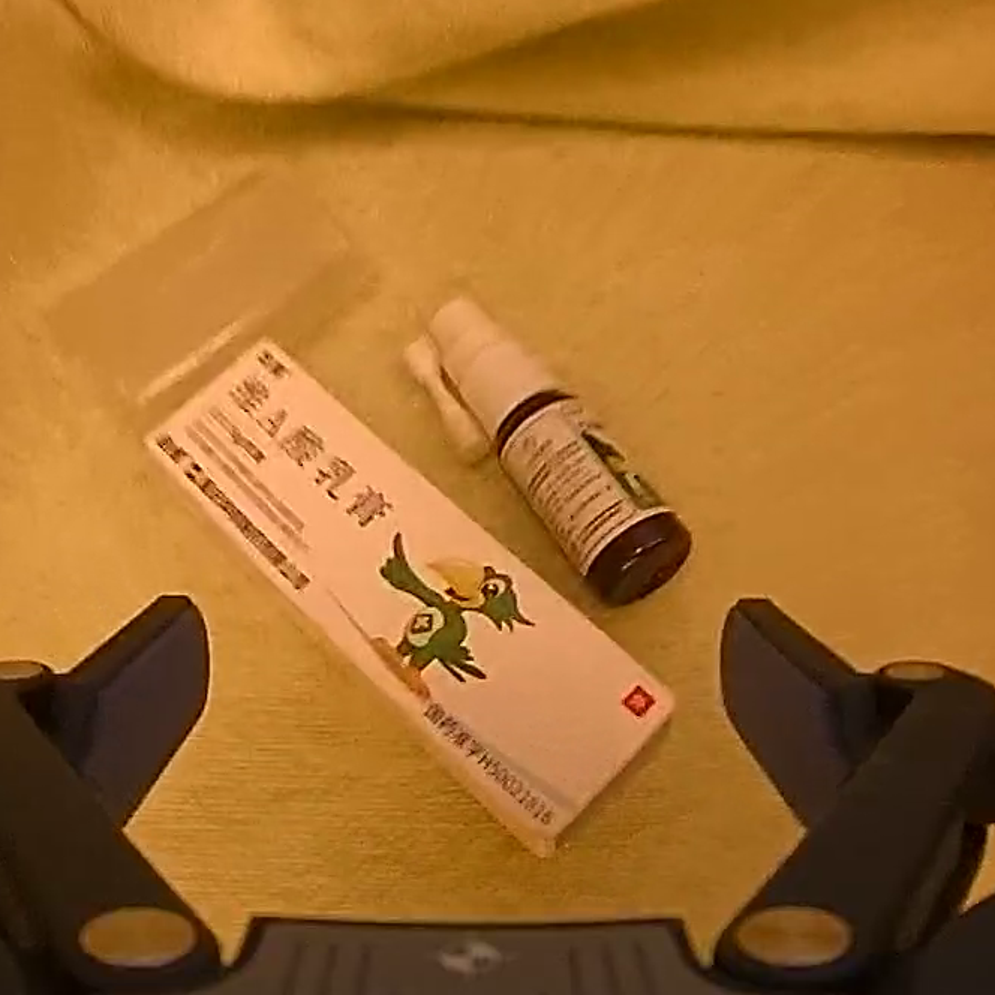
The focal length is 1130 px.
Depth to the small spray bottle at (499, 399), please. In centimeters, please. A rough figure will do. Digits only.
26
Judging by the image, how wide do you think the small spray bottle at (499, 399) is (centimeters)? A rough figure will do. Digits only.
2
